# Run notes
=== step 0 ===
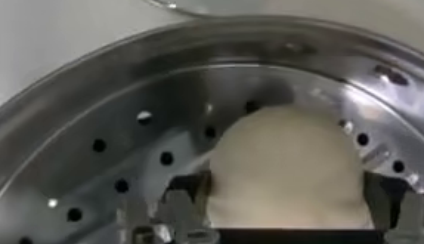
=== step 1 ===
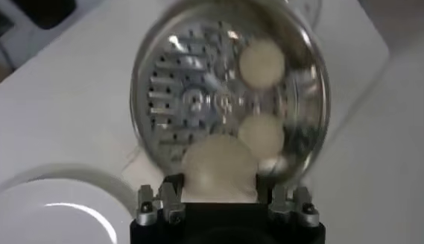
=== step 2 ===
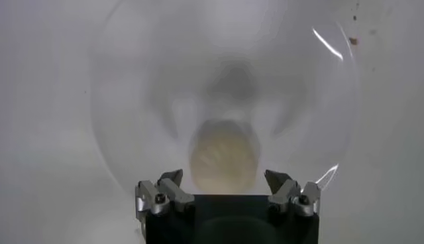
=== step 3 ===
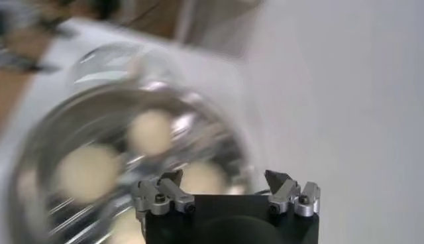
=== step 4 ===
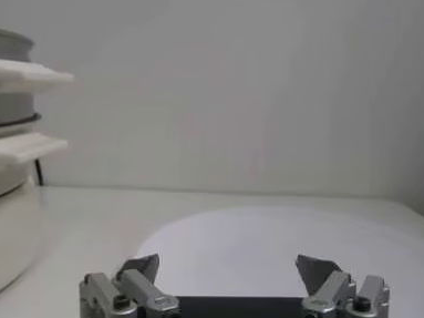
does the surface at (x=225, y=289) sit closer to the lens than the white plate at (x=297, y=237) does Yes
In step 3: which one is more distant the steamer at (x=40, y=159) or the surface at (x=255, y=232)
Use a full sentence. Between the steamer at (x=40, y=159) and the surface at (x=255, y=232), the one lying at greater depth is the steamer at (x=40, y=159).
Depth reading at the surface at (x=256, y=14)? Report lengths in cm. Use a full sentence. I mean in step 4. Looking through the camera, the surface at (x=256, y=14) is about 58.5 centimetres away.
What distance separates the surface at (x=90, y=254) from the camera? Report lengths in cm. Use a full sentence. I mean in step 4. The distance between the lens and the surface at (x=90, y=254) is 39.9 centimetres.
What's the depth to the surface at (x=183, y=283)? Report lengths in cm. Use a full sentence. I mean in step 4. The distance from the camera to the surface at (x=183, y=283) is 33.6 centimetres.
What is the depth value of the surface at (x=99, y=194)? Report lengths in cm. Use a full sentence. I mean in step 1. The camera is separated from the surface at (x=99, y=194) by 45.5 centimetres.
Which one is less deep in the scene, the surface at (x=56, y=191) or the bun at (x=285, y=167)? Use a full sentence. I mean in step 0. Of the two, the surface at (x=56, y=191) and the bun at (x=285, y=167), the one nearest the camera is the bun at (x=285, y=167).
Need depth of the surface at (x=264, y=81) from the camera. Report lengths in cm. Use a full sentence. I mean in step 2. The surface at (x=264, y=81) is at a depth of 27.1 centimetres.
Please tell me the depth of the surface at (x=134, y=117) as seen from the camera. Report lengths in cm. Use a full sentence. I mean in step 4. The distance between the lens and the surface at (x=134, y=117) is 62.0 centimetres.
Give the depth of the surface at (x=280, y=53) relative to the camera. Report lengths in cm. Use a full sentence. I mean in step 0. From where the picture was taken, the surface at (x=280, y=53) is about 25.5 centimetres away.
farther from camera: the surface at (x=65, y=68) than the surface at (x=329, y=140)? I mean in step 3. Yes
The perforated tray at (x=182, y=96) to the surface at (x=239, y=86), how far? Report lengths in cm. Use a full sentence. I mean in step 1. distance from the perforated tray at (x=182, y=96) to the surface at (x=239, y=86) is roughly 9.3 centimetres
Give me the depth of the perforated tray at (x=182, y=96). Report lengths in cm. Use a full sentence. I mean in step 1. From where the picture was taken, the perforated tray at (x=182, y=96) is about 37.8 centimetres away.
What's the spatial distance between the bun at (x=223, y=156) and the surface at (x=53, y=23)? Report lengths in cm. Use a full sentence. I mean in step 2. The distance from the bun at (x=223, y=156) to the surface at (x=53, y=23) is 25.4 centimetres.
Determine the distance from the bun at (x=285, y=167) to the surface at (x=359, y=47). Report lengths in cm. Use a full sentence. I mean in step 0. A string stretched from the bun at (x=285, y=167) to the surface at (x=359, y=47) would measure 7.5 centimetres.
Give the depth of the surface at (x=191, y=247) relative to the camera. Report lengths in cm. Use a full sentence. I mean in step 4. The distance between the lens and the surface at (x=191, y=247) is 38.6 centimetres.
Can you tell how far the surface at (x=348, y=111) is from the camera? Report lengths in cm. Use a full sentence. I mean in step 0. The surface at (x=348, y=111) has a depth from the camera of 25.7 centimetres.
